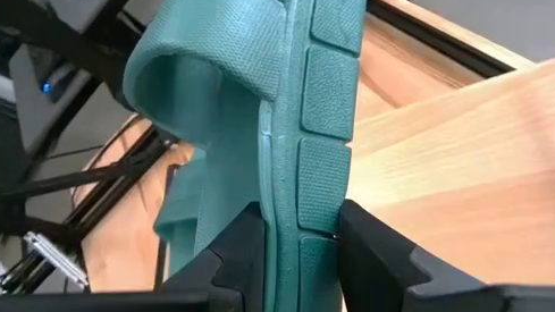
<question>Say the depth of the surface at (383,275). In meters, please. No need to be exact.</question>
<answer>Close to 0.07 m.</answer>
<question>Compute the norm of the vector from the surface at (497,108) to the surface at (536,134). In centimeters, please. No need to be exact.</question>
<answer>I'd say 4 cm.</answer>
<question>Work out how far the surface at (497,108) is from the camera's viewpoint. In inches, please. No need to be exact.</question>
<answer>The depth is 12 in.</answer>
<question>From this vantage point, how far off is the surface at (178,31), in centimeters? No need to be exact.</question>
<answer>Close to 9 cm.</answer>
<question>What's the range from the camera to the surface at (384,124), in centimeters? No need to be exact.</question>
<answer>It's about 35 cm away.</answer>
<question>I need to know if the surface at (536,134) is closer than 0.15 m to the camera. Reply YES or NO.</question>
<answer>NO</answer>
